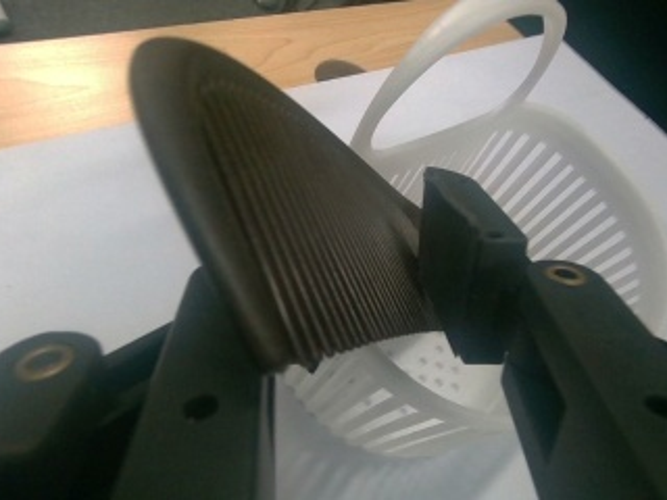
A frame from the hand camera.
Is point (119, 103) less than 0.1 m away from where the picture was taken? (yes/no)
No
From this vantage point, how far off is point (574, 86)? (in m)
0.398 m
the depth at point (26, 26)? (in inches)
44.1 in
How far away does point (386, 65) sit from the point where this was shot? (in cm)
36.6 cm
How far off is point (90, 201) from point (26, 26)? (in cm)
123.9 cm
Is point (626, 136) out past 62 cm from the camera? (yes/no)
No
